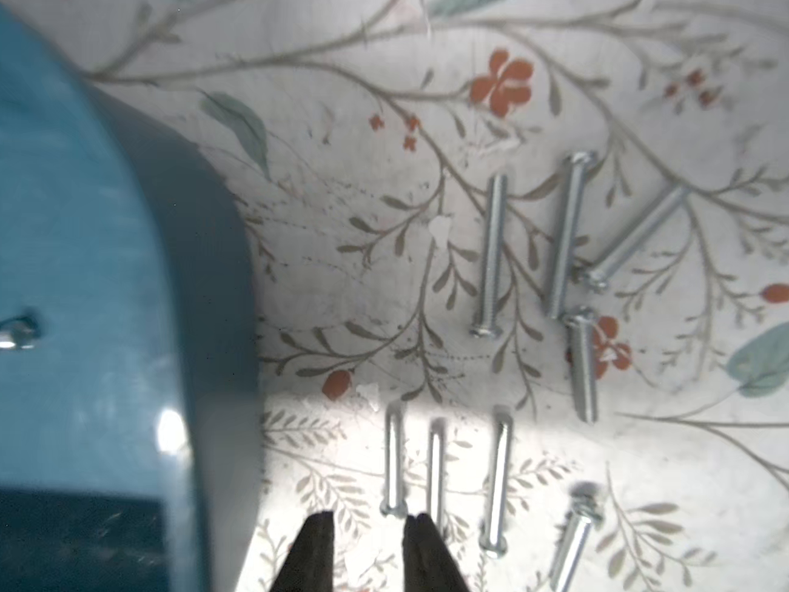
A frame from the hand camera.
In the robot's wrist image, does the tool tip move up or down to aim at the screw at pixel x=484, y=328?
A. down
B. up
B. up
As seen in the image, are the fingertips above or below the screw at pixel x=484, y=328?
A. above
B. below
B. below
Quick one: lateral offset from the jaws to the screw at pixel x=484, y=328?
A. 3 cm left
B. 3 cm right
B. 3 cm right
